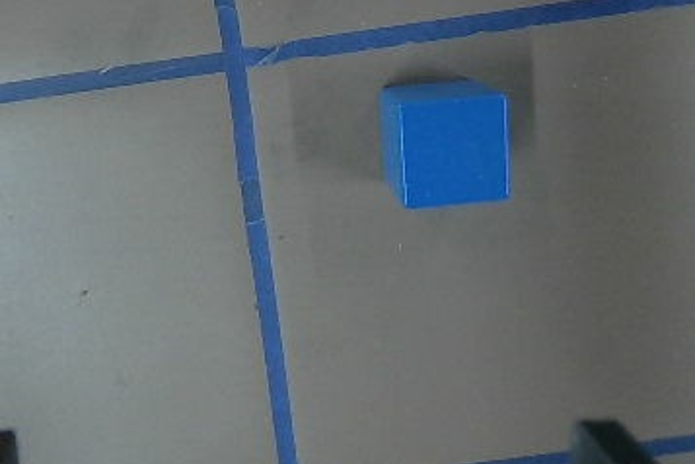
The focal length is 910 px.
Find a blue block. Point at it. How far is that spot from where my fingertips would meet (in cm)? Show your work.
Where the fingertips would meet: pixel (288, 445), depth ≈ 16.0 cm
Blue block: pixel (444, 129), depth ≈ 40.4 cm
Forward = object depth − fingertip depth = 40.4 − 16.0 = 24.4 cm
Right of the fingertips ≈ 8.8 cm
Down from the fingertips ≈ -5.3 cm
Distance = √(forward² + right² + down²) = √(24.4² + 8.8² + (-5.3)²) = 26.5 cm
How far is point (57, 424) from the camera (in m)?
0.49
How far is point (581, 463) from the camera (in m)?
0.14
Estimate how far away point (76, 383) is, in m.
0.48
